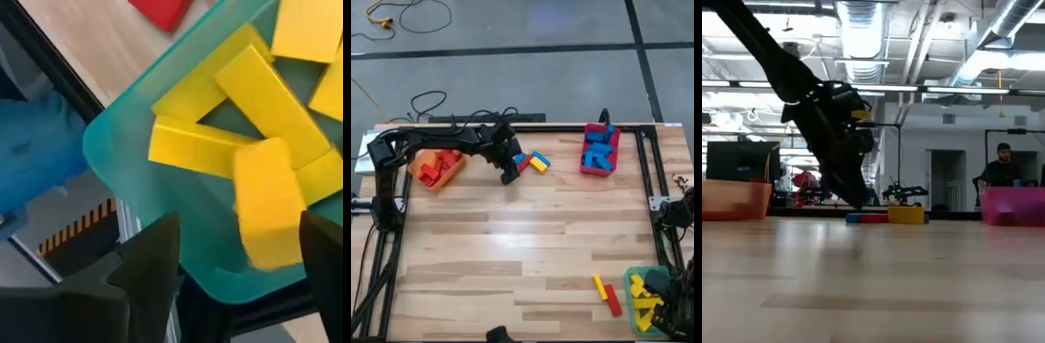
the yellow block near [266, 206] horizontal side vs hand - right
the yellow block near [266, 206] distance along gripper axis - 2.7 centimeters
